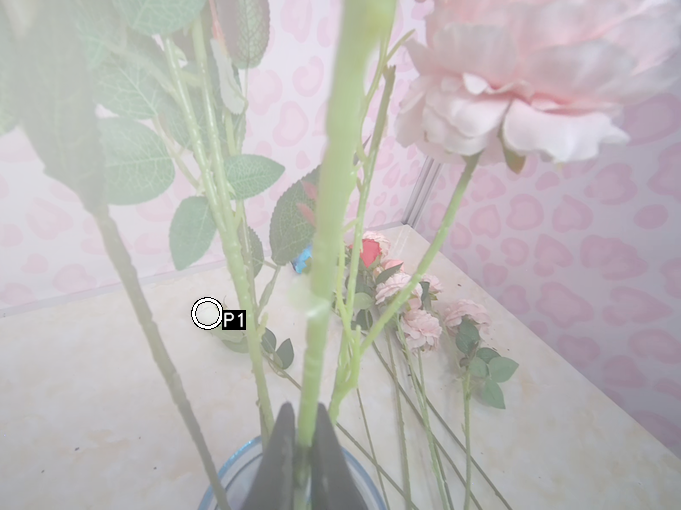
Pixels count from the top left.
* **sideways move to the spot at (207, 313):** 139 mm left
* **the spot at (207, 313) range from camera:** 442 mm
